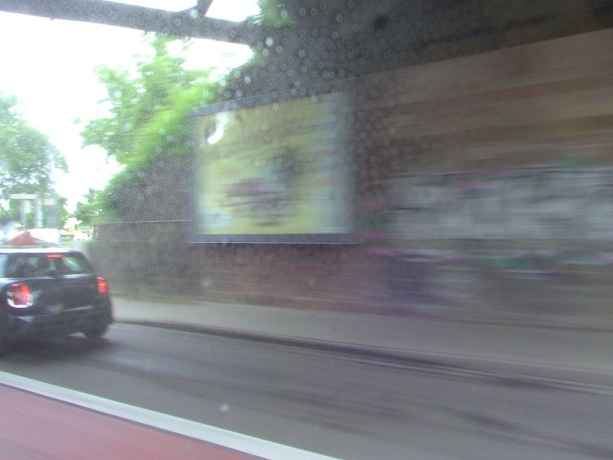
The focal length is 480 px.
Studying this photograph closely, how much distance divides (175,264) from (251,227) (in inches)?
98.5

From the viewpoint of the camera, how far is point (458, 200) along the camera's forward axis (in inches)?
309

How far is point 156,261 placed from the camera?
11.3m

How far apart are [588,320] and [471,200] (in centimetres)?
234

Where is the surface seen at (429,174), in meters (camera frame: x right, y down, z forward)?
(2.06, -0.89, 8.13)

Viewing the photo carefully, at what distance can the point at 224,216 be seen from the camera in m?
10.0

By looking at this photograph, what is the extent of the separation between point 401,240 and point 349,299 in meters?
1.40

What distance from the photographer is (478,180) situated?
772 centimetres

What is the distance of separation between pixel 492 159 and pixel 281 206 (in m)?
3.86

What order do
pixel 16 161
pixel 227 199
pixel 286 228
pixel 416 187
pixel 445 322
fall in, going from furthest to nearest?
pixel 16 161 > pixel 227 199 > pixel 286 228 > pixel 416 187 > pixel 445 322

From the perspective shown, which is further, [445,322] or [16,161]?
[16,161]

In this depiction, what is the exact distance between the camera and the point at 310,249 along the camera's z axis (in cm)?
918

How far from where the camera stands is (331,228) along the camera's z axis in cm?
875

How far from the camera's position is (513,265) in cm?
739

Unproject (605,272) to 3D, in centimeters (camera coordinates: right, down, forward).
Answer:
(417, 56, 680)

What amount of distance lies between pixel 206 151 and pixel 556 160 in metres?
6.62

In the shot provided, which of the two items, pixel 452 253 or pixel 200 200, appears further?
pixel 200 200

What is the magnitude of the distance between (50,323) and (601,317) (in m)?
7.41

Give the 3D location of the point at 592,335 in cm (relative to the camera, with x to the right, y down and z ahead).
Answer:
(394, 139, 668)

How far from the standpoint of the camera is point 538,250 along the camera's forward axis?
7.23 m

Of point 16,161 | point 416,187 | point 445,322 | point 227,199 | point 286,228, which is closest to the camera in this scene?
point 445,322

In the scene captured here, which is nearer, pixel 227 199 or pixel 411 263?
pixel 411 263

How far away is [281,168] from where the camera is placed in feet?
30.5
